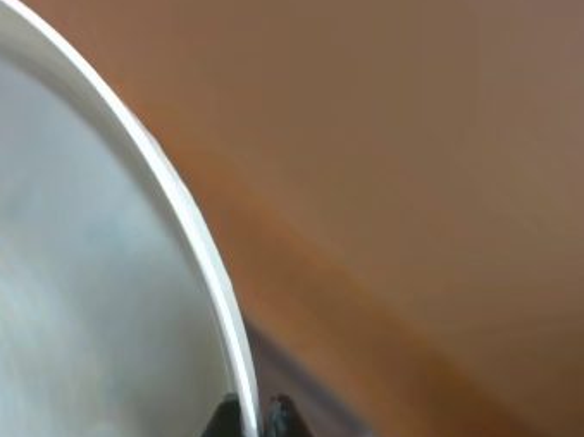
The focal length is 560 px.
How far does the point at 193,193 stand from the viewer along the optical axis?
0.580 meters

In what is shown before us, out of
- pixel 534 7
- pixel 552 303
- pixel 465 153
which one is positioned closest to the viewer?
pixel 534 7

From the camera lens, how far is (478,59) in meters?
0.537

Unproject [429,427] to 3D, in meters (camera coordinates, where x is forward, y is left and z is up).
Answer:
(0.642, -0.154, -0.236)

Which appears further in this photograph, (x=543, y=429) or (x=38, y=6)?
(x=543, y=429)

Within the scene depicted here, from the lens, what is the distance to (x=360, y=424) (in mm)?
543

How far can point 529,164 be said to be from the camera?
0.592 meters

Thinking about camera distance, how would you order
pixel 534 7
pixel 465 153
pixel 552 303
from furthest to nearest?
pixel 552 303 > pixel 465 153 > pixel 534 7

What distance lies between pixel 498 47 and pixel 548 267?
0.275 meters

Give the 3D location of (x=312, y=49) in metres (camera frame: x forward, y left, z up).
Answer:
(0.551, -0.019, 0.167)

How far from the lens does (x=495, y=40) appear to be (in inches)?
20.72

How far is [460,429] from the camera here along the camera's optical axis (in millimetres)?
691

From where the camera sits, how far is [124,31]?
0.563 meters

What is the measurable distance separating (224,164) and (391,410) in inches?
12.88

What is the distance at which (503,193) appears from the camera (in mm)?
616

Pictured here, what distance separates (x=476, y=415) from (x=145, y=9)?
62.9 centimetres

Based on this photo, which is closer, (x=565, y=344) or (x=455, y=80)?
(x=455, y=80)

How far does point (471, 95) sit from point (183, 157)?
0.303 meters

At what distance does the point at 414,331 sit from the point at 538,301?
0.506 feet

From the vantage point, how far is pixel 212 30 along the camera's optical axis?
0.551 m

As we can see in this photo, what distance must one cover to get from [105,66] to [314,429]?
16.68 inches

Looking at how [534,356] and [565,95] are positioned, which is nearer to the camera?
[565,95]

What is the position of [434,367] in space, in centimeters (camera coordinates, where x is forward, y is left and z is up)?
(73.2, -18.2, -19.2)
